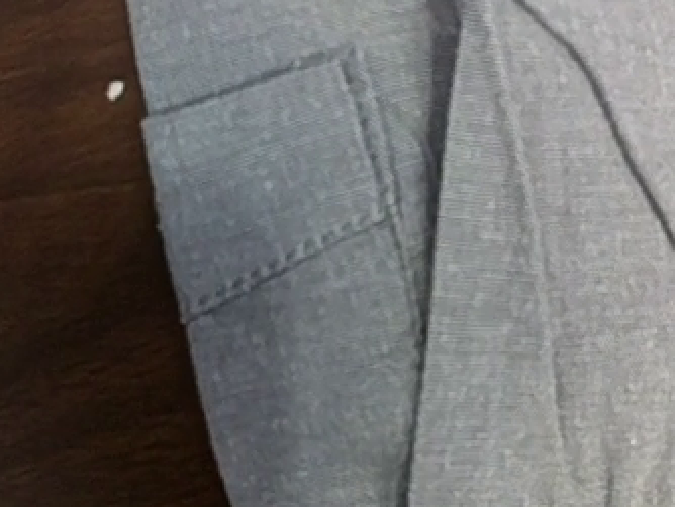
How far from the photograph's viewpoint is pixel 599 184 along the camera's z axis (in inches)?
3.75

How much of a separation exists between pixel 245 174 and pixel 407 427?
42 mm

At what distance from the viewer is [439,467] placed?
0.294 ft

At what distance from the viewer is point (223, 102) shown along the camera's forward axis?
0.10m

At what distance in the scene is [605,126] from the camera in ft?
0.32

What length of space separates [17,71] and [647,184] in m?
0.10

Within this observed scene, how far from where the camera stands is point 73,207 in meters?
0.10

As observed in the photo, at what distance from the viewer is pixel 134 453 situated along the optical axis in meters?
0.09

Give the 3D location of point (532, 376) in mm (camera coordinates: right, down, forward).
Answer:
(27, 17, 91)

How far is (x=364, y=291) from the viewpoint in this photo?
3.63 inches

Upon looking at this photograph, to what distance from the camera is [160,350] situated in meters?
0.10

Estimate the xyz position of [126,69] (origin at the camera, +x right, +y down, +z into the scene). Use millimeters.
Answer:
(-32, -28, 98)

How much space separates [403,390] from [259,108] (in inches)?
1.74

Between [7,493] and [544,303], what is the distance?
0.09m

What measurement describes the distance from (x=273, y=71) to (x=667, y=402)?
76mm

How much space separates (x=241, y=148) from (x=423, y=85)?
0.090 feet

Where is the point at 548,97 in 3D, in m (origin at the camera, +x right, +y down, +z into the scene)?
(0.031, -0.023, 0.096)

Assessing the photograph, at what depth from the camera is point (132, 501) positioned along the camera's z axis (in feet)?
0.30
